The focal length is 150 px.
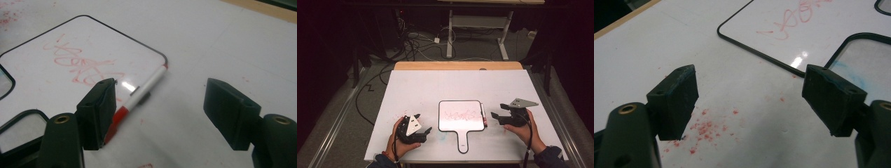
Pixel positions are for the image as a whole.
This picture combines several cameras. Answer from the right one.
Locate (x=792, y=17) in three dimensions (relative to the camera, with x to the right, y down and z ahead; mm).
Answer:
(67, -91, 205)

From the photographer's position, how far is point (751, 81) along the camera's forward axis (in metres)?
0.16

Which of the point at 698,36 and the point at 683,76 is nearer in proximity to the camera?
the point at 683,76

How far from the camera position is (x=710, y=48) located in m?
0.21

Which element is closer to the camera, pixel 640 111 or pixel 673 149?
pixel 640 111

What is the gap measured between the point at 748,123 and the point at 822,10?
0.18 m

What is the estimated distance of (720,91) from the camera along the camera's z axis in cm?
16.5

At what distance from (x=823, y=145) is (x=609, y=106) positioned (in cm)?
24.1

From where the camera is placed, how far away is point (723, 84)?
16.8 centimetres

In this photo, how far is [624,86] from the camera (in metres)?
0.20

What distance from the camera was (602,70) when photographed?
23.5 centimetres

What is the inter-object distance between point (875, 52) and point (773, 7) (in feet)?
0.47

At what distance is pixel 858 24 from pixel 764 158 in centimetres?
17.8

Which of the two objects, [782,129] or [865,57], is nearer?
[782,129]

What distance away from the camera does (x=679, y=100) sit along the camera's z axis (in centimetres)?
8.3

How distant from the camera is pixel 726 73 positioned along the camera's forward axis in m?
0.18

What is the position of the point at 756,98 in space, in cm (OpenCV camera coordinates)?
(1.3, 1.5, 15.0)
